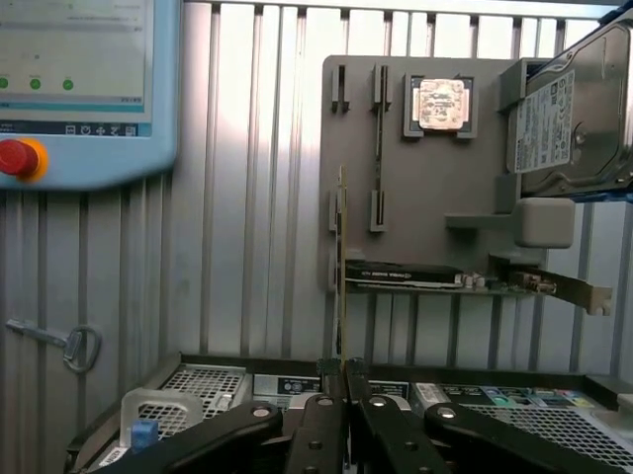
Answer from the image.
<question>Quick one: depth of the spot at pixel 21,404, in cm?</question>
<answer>37.5 cm</answer>
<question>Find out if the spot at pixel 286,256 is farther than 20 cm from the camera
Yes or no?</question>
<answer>Yes</answer>
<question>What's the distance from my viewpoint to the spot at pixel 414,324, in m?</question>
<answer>0.369 m</answer>
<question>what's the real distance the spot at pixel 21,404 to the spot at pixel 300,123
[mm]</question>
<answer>382 mm</answer>
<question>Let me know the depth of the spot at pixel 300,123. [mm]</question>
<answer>360 mm</answer>
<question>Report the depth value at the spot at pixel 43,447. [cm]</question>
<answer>37.8 cm</answer>
